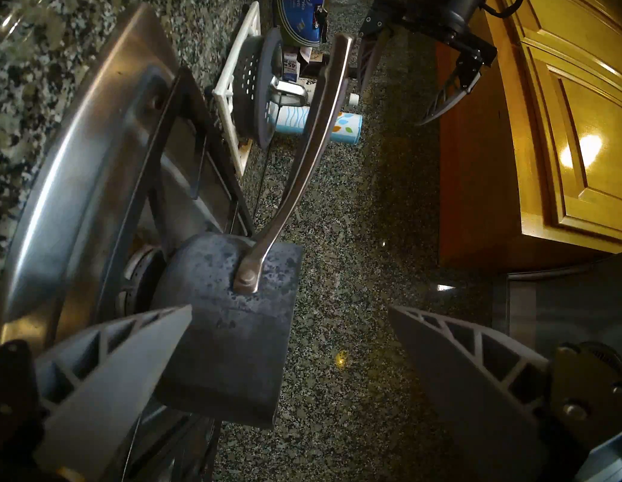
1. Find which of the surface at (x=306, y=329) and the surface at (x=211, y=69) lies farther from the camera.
surface at (x=306, y=329)
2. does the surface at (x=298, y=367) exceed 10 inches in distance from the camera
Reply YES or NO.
YES.
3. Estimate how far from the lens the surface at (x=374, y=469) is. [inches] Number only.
22.8
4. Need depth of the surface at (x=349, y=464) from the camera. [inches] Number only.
22.8
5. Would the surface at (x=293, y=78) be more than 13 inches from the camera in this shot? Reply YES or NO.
YES.
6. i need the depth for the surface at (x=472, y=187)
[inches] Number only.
23.5
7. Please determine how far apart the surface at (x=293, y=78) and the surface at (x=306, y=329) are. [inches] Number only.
22.4
